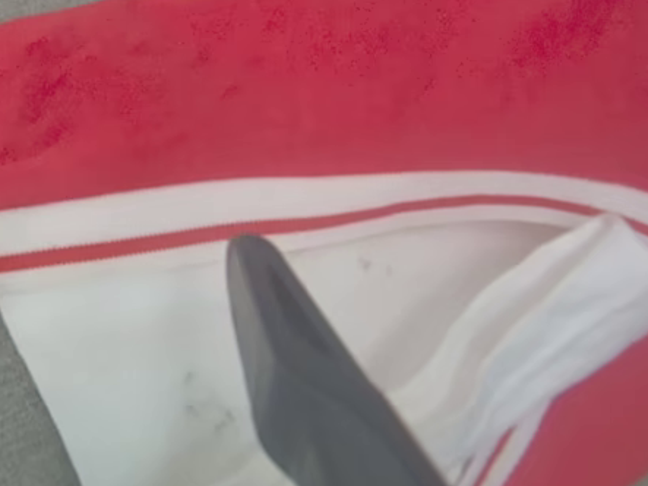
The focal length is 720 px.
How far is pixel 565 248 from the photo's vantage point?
0.563ft

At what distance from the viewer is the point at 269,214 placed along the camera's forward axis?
181 mm

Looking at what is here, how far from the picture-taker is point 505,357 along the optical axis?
163 millimetres

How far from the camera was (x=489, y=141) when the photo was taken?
0.21 metres

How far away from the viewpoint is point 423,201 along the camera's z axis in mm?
194

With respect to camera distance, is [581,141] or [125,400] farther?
[581,141]

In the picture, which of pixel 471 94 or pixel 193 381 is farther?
pixel 471 94

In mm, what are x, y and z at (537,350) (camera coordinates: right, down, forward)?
(42, 22, 165)

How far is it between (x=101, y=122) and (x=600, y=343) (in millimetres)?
124

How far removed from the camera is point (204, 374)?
164 millimetres

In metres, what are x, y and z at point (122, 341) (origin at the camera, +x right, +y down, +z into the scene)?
(-0.046, 0.023, 0.163)

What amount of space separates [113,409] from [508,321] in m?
0.09

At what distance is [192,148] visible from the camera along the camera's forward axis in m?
0.18

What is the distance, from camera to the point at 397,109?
20.6 centimetres

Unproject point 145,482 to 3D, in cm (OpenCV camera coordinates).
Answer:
(-3.8, 5.2, 15.4)

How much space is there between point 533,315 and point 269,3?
4.20 inches

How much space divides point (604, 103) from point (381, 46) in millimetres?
65

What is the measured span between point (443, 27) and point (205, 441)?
13.5 centimetres

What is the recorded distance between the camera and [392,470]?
73 millimetres

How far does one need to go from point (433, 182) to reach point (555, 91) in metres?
0.05
